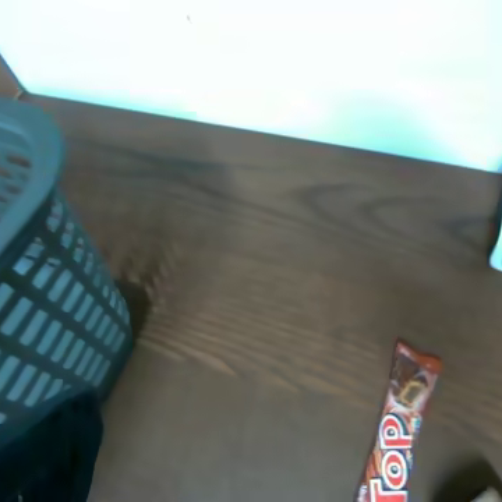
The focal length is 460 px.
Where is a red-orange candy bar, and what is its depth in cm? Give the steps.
Location: (412, 377)
Opposite edges: (380, 421), (419, 431)
Size in the image = √((419 - 380)² + (431 - 421)²) = 40 px
Physical size ≈ 3.9 cm
Depth = focal length × physical size / size in the image = 460 × 3.9 / 40 = 44.9 cm
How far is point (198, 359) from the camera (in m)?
0.507
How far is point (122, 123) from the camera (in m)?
0.704
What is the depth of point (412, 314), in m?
0.521
